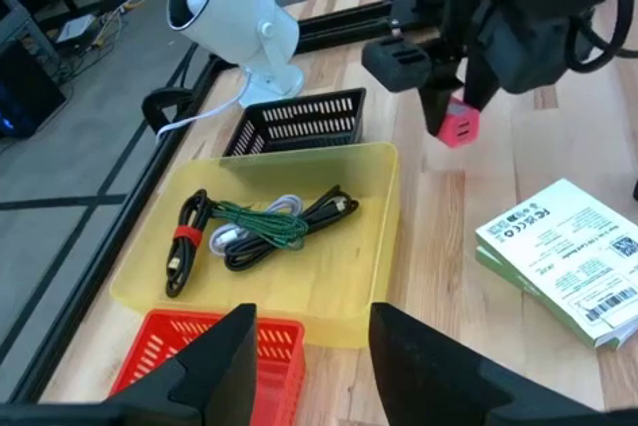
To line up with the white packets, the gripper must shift right.
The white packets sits 12.0 in from the camera.
